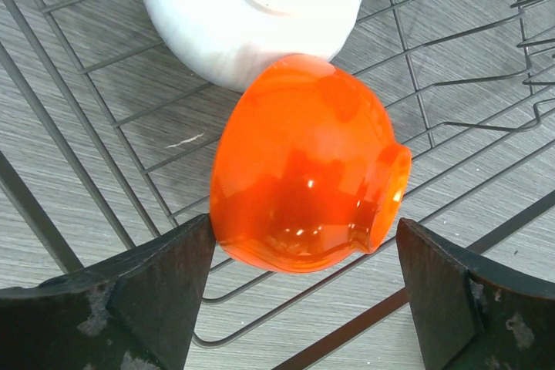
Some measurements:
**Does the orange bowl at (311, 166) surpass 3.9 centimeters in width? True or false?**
True.

